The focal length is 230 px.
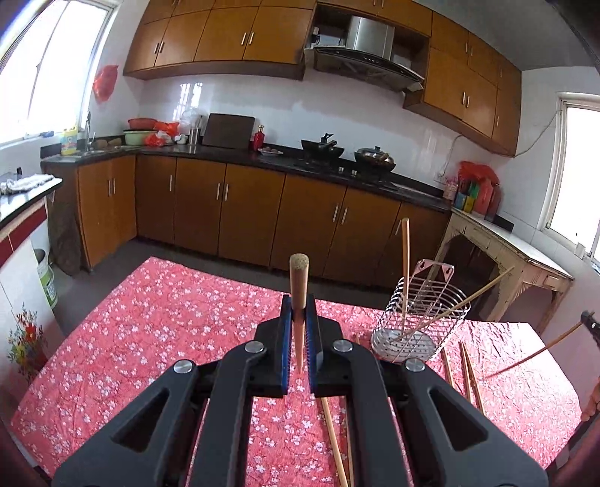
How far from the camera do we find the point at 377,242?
1478mm

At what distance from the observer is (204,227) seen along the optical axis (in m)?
1.489

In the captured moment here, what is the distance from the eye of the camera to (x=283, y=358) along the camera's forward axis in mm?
75

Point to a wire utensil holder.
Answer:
[420, 318]

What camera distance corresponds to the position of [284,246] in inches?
59.93

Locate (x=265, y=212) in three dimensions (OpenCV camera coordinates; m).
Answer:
(-0.210, -0.191, 1.430)

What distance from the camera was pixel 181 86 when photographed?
61.54 inches

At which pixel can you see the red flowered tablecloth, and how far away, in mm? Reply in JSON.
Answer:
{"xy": [169, 329], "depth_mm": 301}

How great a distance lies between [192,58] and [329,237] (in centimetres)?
169.3

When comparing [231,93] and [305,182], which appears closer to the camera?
[305,182]

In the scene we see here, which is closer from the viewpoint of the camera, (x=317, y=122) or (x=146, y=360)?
(x=146, y=360)

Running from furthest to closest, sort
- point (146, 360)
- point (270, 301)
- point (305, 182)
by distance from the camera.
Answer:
point (305, 182)
point (270, 301)
point (146, 360)

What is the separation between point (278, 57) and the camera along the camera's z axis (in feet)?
3.863

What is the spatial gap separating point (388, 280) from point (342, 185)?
780 millimetres

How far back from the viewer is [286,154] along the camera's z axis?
1.765 meters

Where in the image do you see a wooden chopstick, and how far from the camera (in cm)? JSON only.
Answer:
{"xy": [299, 284], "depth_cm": 9.9}

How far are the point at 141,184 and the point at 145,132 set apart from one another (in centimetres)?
51.9

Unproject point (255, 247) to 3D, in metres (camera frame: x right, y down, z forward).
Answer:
(-0.296, 0.023, 1.536)

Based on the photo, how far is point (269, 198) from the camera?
1.391 metres

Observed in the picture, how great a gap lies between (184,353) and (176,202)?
140.9 centimetres
